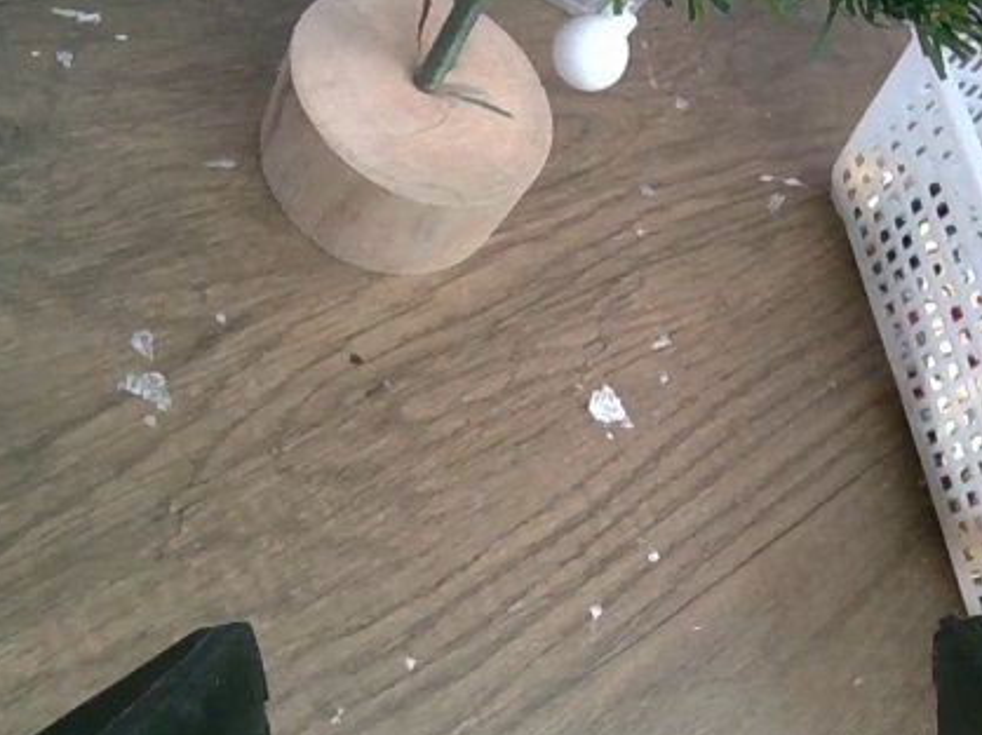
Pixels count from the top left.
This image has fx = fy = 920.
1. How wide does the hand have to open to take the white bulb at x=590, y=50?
1.5 centimeters
